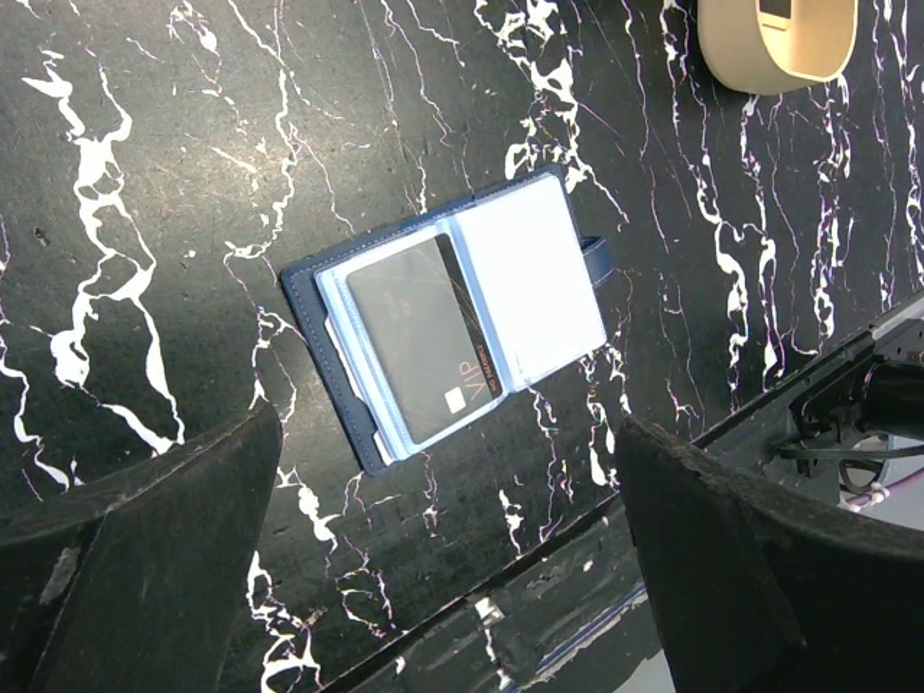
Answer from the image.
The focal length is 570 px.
Operator: How much does the wrist need to advance for the fingertips to be even with the dark card located at (x=426, y=340)?
Robot: Counting only the direction the gripper points, the dark card located at (x=426, y=340) is ahead of the jaw tips by 9.0 cm.
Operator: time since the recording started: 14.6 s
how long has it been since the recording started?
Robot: 14.6 s
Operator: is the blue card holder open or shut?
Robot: it's open
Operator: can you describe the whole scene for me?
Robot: the camera looks down at a black surface with white marble-like veins, where a navy card holder with clear sleeves is lying. part of a beige container shows at the top right, and two dark gripper fingers reach in from the bottom. past the edge of the surface on the right there's some dark equipment and a paler area below.
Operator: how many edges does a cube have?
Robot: a cube has 12 edges.
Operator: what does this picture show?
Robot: a blue card holder with a dark card inside lies on a black marbled surface, with two dark gripper fingers in the foreground.
Operator: Compute the lateral displacement of the dark card located at (x=426, y=340) from the center of the fingertips.
Robot: The lateral shift required before the jaws line up with the dark card located at (x=426, y=340) is 1.0 cm left.
